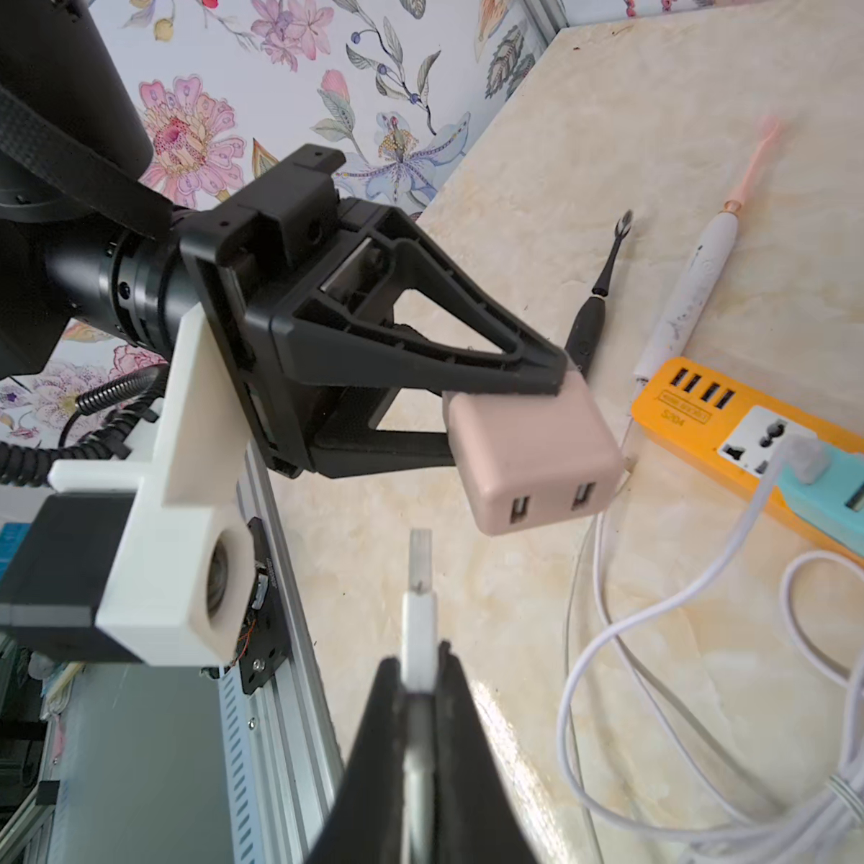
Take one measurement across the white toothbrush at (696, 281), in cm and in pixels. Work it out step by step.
True size ≈ 21.6 cm
Endpoints: (649, 379), (776, 119)
Size in pixels = √((776 − 649)² + (379 − 119)²) = 289 px
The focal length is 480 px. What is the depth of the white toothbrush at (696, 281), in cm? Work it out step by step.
Distance = focal length × true size ÷ size in pixels = 480 × 21.6 ÷ 289 = 35.9 cm
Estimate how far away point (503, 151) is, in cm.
62.4
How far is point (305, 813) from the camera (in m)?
0.398
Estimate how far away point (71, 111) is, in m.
0.135
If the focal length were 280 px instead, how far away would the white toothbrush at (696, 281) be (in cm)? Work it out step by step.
Distance = focal length × true size ÷ size in pixels = 280 × 21.6 ÷ 289 = 20.9 cm
